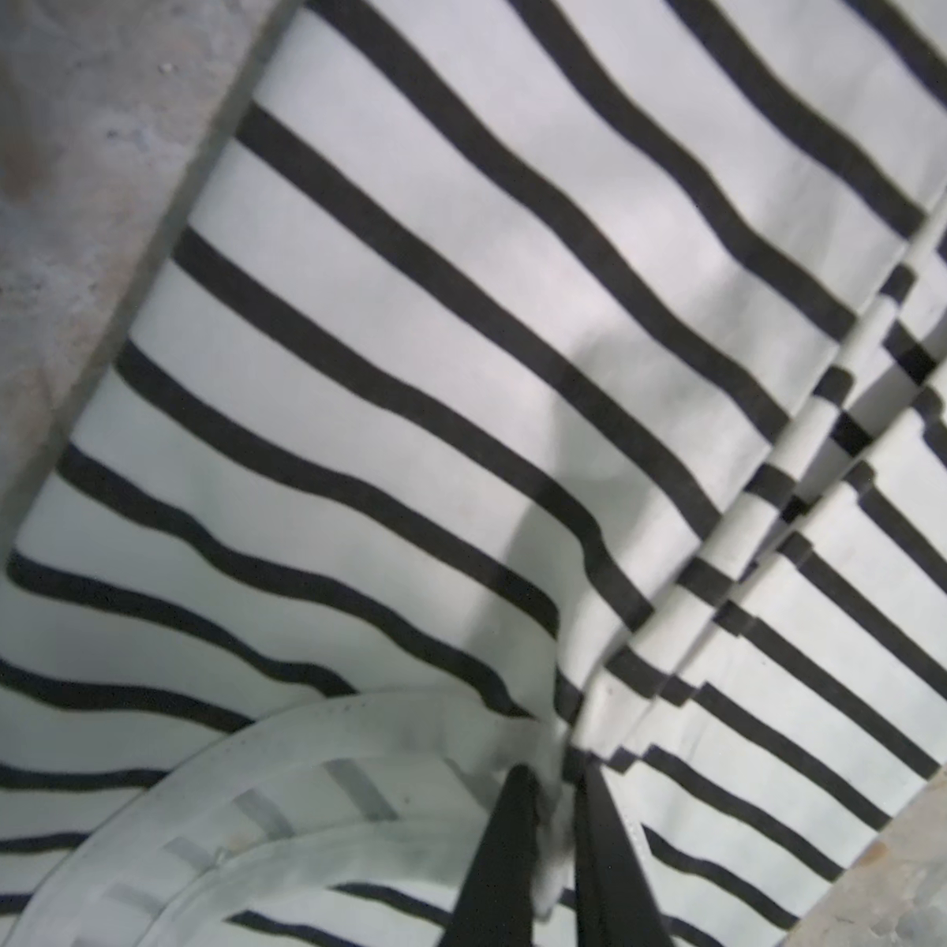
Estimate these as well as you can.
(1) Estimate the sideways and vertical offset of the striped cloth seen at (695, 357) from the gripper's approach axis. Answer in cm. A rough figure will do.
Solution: To line the gripper up with the striped cloth seen at (695, 357) in its own frame, it should move 3 cm right and 7 cm up.
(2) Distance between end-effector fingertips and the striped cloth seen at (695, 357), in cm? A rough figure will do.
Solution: The striped cloth seen at (695, 357) is 8 cm away.
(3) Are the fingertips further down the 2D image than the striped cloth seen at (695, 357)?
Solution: Yes.
